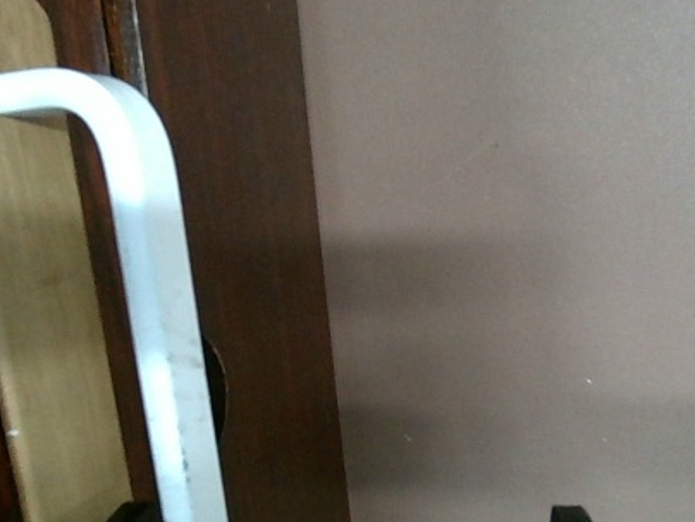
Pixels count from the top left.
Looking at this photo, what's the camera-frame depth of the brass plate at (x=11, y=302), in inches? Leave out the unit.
5.3

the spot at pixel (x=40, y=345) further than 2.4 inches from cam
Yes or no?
yes

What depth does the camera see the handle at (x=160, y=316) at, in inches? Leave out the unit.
5.0

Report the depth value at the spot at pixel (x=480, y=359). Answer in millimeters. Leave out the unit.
268

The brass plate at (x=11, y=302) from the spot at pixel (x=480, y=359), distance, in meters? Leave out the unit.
0.183

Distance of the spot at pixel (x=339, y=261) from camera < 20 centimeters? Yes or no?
no

